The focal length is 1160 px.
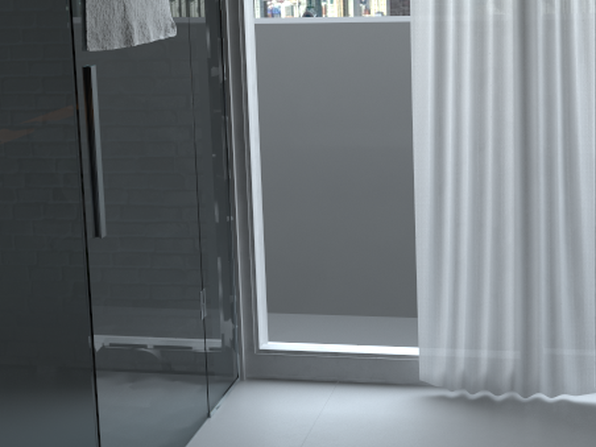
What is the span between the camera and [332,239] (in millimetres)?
4174

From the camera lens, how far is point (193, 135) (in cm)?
375

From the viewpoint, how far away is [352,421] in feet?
12.8

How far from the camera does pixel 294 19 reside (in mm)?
4012

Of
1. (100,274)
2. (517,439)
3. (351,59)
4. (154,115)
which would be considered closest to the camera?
(100,274)

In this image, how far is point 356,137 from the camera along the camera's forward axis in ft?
13.3

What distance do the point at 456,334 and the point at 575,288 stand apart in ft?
1.44

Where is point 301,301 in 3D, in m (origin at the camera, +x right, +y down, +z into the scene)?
(0.01, 0.28, 4.26)

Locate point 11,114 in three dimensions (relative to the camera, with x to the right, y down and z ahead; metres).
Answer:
(-0.72, -0.28, 2.97)

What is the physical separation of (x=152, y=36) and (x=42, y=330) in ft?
2.87

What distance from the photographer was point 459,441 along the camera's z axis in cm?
371

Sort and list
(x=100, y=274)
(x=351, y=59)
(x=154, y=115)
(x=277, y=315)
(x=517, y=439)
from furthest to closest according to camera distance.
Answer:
(x=277, y=315), (x=351, y=59), (x=517, y=439), (x=154, y=115), (x=100, y=274)

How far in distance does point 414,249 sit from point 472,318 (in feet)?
1.07

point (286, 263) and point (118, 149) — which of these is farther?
point (286, 263)

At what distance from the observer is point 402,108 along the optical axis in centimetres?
400

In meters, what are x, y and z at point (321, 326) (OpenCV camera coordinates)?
(0.09, 0.37, 4.26)

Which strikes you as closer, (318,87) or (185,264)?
(185,264)

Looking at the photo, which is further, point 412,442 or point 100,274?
point 412,442

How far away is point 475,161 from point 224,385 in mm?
1178

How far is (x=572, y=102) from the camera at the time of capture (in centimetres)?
372

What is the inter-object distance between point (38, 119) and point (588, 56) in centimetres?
176

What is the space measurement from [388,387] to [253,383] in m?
0.49

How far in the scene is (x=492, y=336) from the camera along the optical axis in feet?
13.1
